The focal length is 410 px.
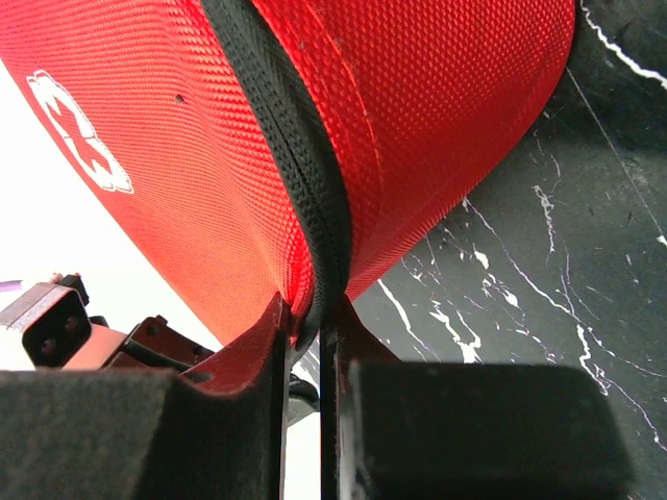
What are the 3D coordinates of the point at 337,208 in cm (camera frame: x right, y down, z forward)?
(0.1, -0.8, 7.7)

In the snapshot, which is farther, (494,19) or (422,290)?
(422,290)

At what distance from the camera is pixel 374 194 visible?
81 millimetres

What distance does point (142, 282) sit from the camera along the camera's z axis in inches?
21.88

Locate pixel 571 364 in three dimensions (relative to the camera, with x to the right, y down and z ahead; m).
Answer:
(0.103, 0.048, 0.176)

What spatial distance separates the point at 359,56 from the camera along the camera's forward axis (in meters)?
0.068

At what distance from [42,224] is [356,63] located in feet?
1.942

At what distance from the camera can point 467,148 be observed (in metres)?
0.091

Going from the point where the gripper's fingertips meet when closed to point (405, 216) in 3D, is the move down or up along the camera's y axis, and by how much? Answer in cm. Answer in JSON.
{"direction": "up", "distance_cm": 2.5}

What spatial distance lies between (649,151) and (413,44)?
3.16 inches

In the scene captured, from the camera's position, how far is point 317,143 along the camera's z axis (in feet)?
0.230

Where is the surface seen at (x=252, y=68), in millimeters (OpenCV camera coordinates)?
(-13, -30, 65)

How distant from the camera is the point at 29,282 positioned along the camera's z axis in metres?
0.237

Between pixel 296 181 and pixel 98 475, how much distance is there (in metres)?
0.054

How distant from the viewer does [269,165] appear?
7.9 cm

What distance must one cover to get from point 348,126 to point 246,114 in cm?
1.9

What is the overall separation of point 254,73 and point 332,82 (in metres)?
0.013

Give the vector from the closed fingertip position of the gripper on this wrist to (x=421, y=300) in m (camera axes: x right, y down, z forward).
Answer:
(0.059, 0.010, 0.089)

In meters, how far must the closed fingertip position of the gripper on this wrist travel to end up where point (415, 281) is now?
0.098

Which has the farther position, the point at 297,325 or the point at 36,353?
the point at 36,353

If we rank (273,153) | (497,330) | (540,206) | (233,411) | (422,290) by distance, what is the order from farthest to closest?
(422,290)
(497,330)
(540,206)
(273,153)
(233,411)

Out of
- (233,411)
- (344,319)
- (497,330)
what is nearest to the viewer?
(233,411)

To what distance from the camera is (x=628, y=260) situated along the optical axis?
130 mm

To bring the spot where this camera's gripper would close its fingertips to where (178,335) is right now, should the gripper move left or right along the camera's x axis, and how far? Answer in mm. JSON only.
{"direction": "left", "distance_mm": 93}

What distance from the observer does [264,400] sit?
0.223ft

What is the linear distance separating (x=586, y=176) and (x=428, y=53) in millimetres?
81

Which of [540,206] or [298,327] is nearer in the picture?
[298,327]
